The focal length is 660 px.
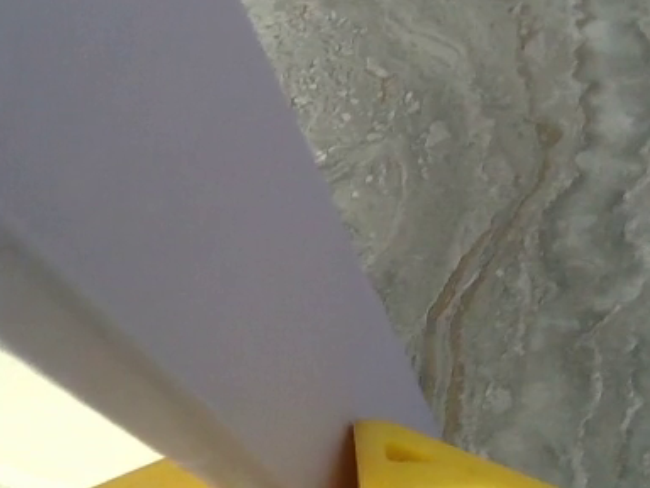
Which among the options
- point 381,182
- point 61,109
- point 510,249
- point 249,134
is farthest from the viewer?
point 381,182

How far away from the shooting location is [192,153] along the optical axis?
2.38 inches

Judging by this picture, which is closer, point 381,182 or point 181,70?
point 181,70

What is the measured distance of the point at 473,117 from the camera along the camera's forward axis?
0.21m

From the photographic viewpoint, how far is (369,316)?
97mm

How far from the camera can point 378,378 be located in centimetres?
10.0

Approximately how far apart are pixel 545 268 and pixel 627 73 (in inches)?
2.86

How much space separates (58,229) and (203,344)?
0.065 ft

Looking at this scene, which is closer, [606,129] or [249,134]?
[249,134]

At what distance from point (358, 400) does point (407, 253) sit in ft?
0.33

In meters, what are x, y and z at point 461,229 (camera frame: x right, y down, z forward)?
(0.038, -0.004, 0.187)

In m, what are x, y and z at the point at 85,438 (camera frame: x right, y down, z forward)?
(-0.065, 0.053, 0.180)

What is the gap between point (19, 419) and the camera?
0.19 meters

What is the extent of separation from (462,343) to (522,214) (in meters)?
0.04

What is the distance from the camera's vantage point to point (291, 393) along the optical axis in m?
0.08

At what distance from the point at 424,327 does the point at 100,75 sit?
0.440 ft

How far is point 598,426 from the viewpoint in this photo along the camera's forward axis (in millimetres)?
146

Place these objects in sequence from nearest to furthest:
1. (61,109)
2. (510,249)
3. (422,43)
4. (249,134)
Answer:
(61,109) < (249,134) < (510,249) < (422,43)

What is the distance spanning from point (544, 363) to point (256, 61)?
0.379 ft

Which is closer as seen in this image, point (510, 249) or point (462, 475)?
point (462, 475)

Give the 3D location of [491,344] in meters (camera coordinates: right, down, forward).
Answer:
(0.041, 0.024, 0.164)

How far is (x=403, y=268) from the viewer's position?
0.19 metres

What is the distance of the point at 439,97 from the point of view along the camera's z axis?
22.0 centimetres
